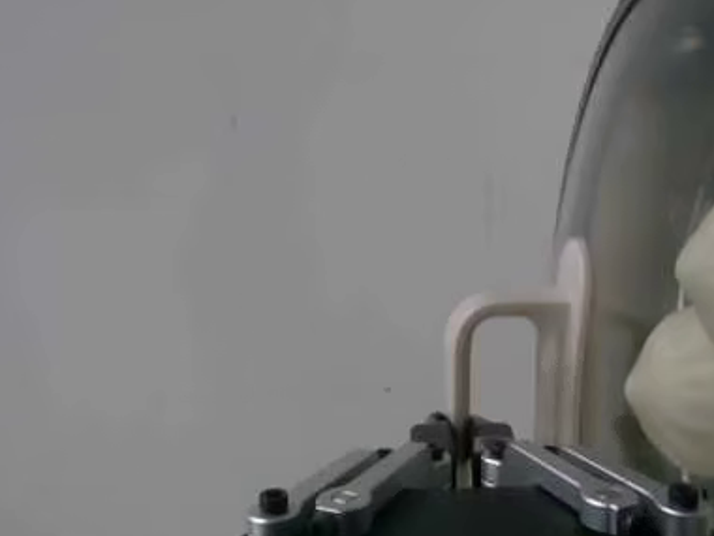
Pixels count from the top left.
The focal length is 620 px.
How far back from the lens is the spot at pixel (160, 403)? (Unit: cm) Estimated at 53.9 centimeters.
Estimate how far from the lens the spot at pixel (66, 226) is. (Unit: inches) 21.1 inches.
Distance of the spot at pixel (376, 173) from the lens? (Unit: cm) Its depth is about 51.6 centimeters.
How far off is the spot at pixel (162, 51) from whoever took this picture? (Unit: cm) Roughly 52.5 centimeters from the viewpoint.
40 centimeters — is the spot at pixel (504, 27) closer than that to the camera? No.
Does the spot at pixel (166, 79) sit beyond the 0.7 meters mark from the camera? No.
